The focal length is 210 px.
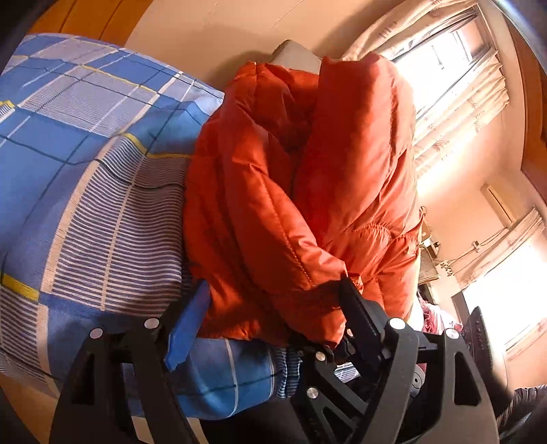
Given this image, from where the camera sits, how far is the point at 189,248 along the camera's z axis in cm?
13.6

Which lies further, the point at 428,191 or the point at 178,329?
the point at 428,191

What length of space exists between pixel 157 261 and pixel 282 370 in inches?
5.16

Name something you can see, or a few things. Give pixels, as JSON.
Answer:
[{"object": "sunlit window", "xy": [441, 65]}, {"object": "bed", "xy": [85, 191]}]

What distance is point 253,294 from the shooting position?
124 millimetres

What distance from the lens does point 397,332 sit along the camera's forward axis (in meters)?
0.065

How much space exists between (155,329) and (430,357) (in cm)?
11.7

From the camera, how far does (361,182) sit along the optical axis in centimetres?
10.6

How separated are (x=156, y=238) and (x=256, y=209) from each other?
7.9 cm

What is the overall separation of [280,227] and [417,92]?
6.551 ft

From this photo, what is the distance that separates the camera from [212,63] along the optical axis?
1011mm

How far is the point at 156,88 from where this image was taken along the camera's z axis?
0.249m

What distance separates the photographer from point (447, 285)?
7.657 ft

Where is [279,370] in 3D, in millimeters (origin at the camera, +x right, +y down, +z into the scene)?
(5, 117, 148)

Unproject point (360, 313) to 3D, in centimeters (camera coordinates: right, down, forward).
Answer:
(3.8, 3.7, 8.2)

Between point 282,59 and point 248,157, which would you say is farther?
point 282,59

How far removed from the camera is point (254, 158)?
0.117m

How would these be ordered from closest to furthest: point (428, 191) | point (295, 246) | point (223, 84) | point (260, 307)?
1. point (295, 246)
2. point (260, 307)
3. point (223, 84)
4. point (428, 191)
